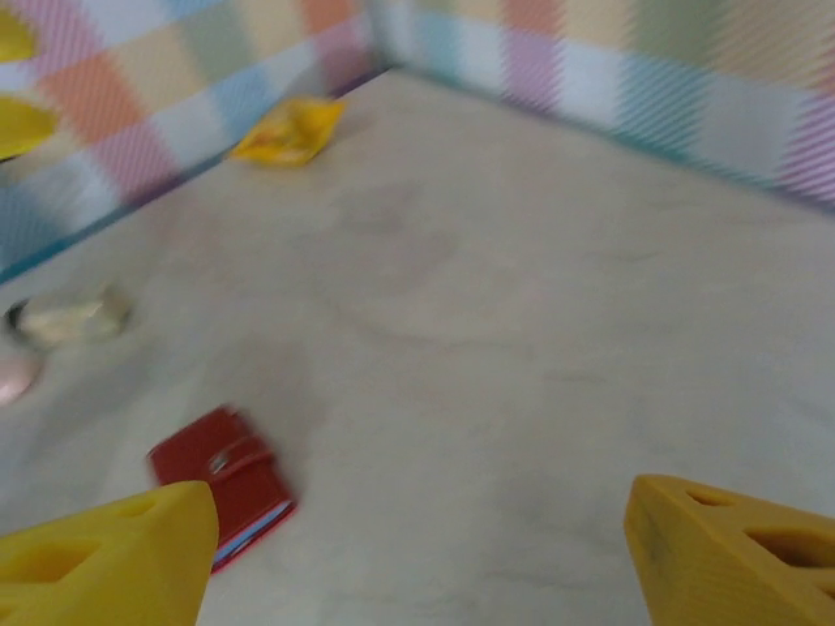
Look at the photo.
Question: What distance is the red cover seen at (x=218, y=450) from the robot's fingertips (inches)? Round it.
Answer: 12 in

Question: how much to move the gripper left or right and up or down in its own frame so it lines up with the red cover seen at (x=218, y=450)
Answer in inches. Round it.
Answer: left: 6 in, then down: 7 in

